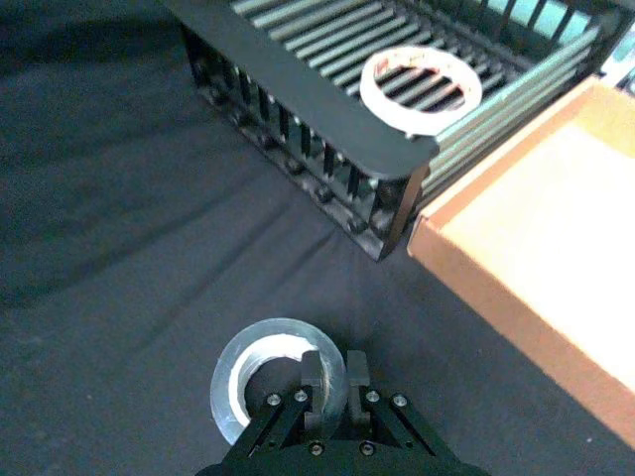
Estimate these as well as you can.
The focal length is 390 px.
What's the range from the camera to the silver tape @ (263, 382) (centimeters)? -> Around 20.7cm.
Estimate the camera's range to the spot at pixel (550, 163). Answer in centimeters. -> Around 29.5cm.
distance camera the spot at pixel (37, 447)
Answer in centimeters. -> Around 18.8cm.
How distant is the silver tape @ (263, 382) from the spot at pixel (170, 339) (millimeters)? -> Around 58mm.
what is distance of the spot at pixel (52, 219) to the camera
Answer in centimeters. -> Around 26.0cm.
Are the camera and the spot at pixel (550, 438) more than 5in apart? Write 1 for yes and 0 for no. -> 1
